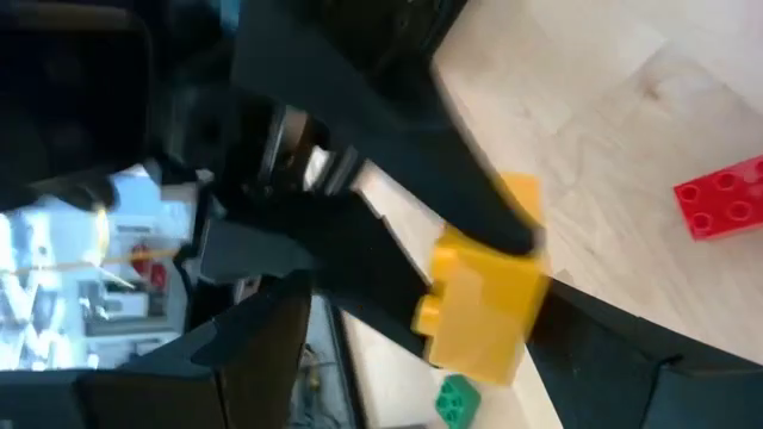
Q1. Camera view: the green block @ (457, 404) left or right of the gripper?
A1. Right.

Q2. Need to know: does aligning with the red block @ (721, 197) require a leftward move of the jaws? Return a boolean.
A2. False

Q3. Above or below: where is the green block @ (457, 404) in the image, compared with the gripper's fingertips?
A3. Below.

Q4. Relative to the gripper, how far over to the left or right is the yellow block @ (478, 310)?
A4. Right 1.0 centimeters.

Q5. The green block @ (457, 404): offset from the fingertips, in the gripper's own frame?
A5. Right 5.3 centimeters, then down 21.5 centimeters, then forward 16.6 centimeters.

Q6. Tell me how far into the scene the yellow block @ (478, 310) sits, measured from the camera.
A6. About 8.2 centimeters.

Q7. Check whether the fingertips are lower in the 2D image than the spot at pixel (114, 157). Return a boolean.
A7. True.

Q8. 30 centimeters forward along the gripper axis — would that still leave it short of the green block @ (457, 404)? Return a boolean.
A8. False

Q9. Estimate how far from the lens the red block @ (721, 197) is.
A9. About 18.8 centimeters.

